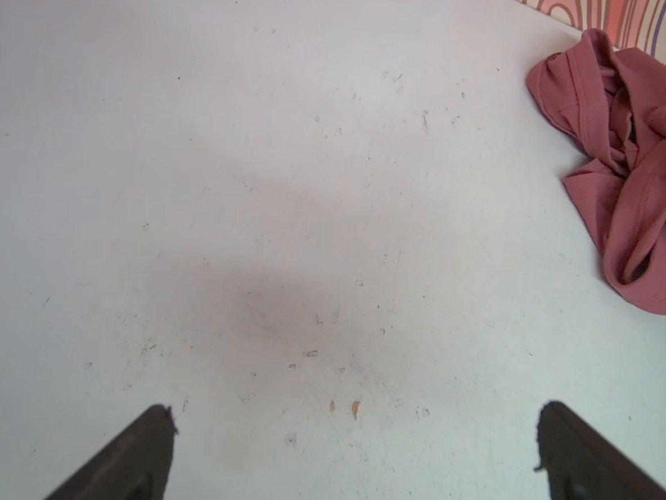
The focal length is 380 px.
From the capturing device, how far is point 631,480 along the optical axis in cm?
6.6

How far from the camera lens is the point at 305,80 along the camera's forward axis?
27.9 cm

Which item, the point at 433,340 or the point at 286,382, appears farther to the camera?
the point at 433,340

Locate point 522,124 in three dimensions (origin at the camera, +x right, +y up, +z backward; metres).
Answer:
(0.164, 0.102, -0.308)

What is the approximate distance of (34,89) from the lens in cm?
23.5

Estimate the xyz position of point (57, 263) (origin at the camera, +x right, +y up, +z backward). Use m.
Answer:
(-0.142, -0.005, -0.205)

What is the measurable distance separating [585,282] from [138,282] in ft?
0.952

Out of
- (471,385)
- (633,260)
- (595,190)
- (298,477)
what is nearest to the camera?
(298,477)

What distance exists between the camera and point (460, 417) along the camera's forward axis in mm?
216

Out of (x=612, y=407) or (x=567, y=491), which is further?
(x=612, y=407)

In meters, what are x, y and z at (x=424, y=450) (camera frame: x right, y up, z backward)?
(0.049, -0.097, -0.207)

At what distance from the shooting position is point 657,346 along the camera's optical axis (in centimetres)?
25.7

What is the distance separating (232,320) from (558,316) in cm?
21.0

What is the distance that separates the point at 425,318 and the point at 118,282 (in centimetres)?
17.2

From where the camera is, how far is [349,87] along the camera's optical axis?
285 mm

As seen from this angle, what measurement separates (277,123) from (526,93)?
229 mm

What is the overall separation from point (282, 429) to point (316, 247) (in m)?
0.093

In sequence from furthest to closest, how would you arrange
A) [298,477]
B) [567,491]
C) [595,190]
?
[595,190] > [298,477] > [567,491]

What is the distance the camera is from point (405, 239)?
0.814ft

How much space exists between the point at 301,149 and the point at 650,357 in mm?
273

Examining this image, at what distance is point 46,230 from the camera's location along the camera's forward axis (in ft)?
0.686

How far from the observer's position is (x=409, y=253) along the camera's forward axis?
0.802 feet

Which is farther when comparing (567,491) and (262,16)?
(262,16)
